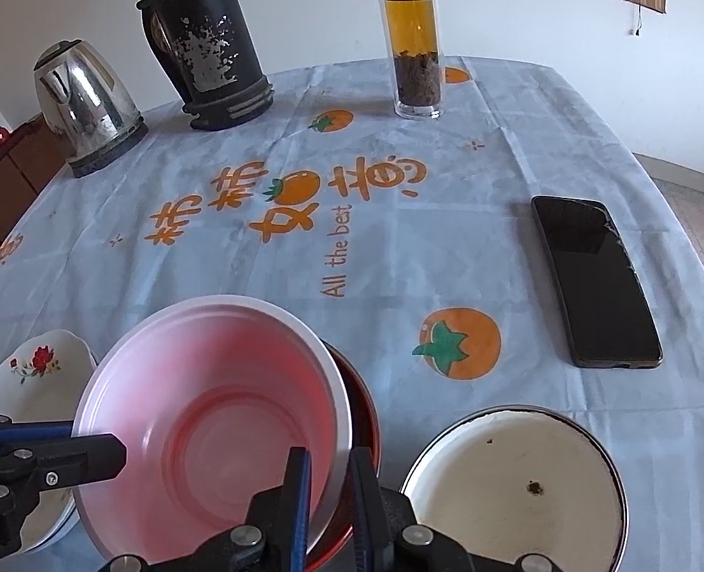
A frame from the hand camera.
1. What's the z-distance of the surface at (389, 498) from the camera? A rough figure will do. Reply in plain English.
Roughly 4 in from the viewpoint.
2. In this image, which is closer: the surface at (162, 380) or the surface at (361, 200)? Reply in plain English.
The surface at (162, 380) is in front.
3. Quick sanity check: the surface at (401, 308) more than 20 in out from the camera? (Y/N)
N.
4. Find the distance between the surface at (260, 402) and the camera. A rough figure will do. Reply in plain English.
The camera is 7 in from the surface at (260, 402).
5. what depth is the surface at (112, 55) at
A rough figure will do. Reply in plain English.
Roughly 60 in from the viewpoint.
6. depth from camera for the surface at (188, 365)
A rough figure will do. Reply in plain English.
Somewhere near 6 in.
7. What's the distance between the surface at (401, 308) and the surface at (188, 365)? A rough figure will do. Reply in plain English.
Estimated: 6 in.
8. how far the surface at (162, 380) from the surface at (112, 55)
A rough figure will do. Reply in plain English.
Straight line: 88 in.
